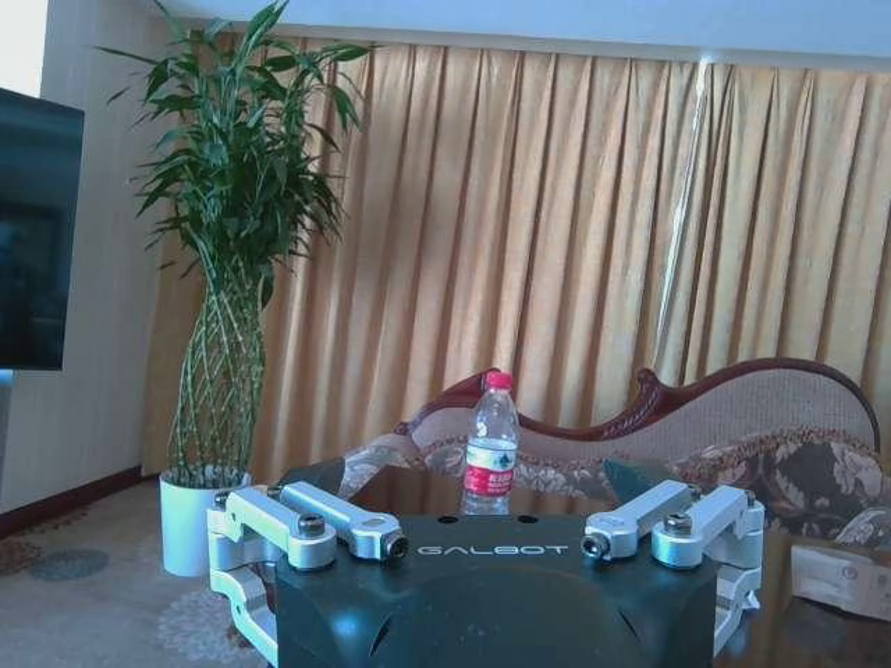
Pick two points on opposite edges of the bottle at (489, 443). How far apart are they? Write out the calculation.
True span ~ 6.1 cm
Edge pixels: (468, 440), (517, 447)
Span in pixels = sqrt((517 - 468)**2 + (447 - 440)**2) = 49 px
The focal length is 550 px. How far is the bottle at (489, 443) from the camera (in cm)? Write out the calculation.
Depth = focal length * true span / span in pixels = 550 * 6.1 / 49 = 68.5 cm
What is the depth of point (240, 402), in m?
2.17
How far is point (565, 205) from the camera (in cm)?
255.7
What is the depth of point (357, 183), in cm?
270.7
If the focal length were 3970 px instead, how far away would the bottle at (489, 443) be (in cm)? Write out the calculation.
Depth = focal length * true span / span in pixels = 3970 * 6.1 / 49 = 494.2 cm
